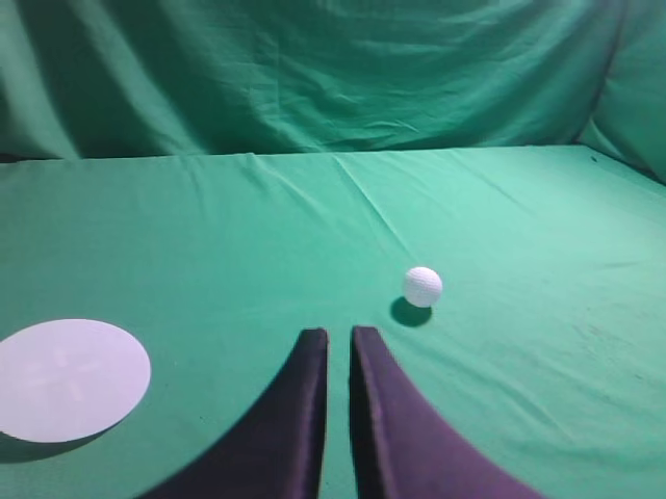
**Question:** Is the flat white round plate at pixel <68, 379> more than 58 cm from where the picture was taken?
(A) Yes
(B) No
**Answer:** (B) No

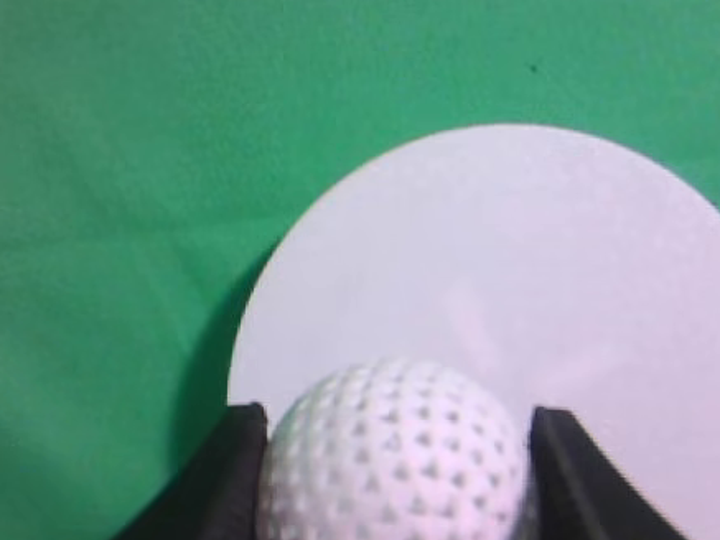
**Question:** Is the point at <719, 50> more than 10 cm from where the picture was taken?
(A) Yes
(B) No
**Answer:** (A) Yes

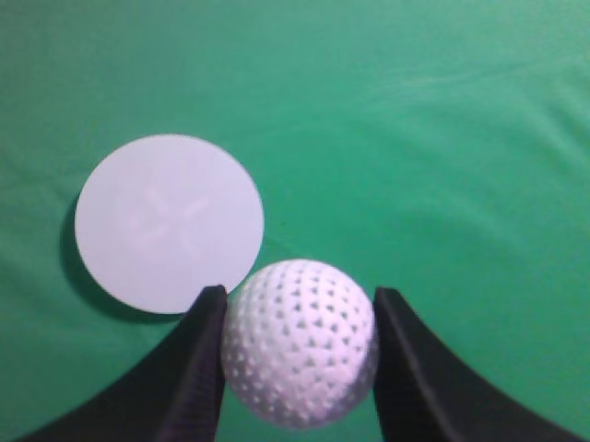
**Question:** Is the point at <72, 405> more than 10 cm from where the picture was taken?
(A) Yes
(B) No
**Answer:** (A) Yes

